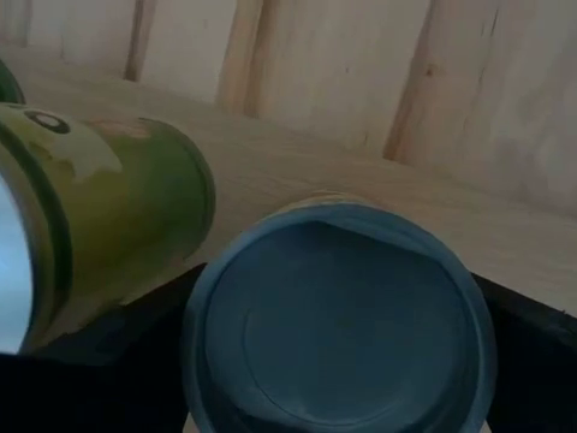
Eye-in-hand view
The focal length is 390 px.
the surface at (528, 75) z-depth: 18.3 centimetres
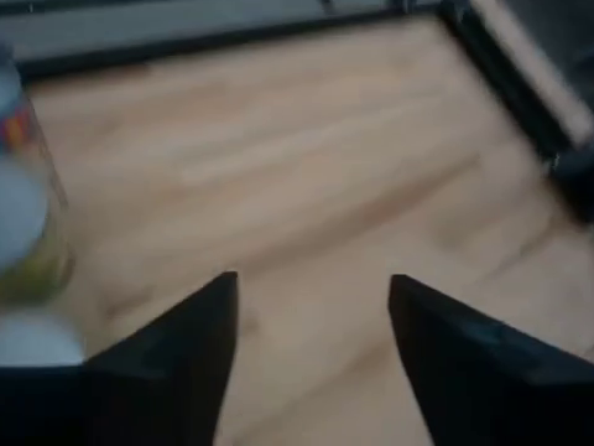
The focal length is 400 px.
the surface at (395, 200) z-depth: 49.1 centimetres
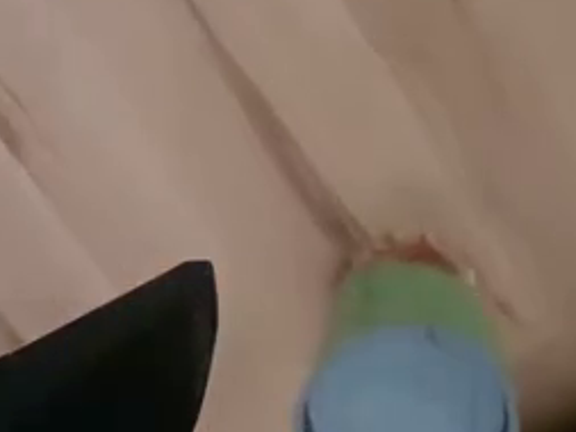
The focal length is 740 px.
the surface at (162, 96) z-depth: 28.6 centimetres
